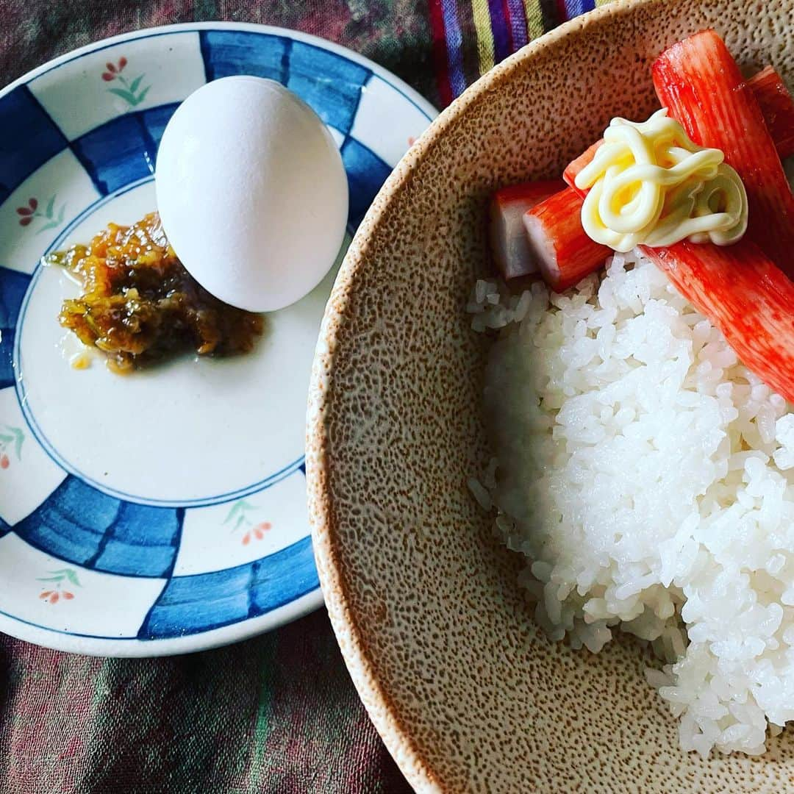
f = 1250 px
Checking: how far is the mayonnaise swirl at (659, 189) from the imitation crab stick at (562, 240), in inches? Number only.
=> 1.1
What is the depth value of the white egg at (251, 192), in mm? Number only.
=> 315
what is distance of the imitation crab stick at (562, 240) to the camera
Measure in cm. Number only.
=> 26.4
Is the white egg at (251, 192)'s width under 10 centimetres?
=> yes
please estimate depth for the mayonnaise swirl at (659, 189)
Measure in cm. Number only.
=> 24.2
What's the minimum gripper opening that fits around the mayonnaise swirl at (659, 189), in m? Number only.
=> 0.034
